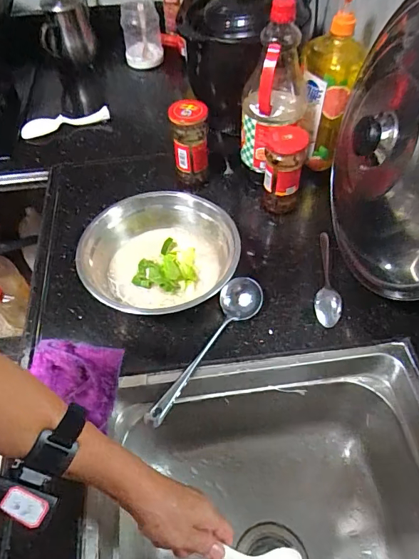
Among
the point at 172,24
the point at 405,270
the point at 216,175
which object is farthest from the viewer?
the point at 172,24

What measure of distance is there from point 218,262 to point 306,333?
169mm

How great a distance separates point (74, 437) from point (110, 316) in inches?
10.39

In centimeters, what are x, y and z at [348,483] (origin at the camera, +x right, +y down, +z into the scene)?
(22.1, 32.5, 65.7)

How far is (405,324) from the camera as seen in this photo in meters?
0.58

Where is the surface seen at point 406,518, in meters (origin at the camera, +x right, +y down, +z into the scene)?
(0.280, 0.339, 0.585)

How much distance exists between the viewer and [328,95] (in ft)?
2.22

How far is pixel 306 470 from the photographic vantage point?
67.0cm

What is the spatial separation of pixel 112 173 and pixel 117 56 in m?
0.44

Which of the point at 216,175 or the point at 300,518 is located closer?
the point at 300,518

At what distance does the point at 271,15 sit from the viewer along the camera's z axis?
586 mm

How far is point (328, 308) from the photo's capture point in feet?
2.06

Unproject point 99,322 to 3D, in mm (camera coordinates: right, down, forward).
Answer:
(-161, 63, 610)

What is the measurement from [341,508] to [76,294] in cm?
53.3

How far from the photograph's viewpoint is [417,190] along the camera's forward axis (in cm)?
50.4

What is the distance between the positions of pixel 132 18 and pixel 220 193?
20.36 inches

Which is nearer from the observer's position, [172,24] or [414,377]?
[414,377]

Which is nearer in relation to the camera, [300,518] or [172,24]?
[300,518]

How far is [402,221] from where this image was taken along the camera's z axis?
52.4 centimetres

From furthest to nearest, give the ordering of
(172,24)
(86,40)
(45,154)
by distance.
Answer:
(172,24)
(86,40)
(45,154)

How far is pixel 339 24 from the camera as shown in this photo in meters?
0.62

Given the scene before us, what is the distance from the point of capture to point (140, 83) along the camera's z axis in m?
1.10

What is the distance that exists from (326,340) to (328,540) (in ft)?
1.03
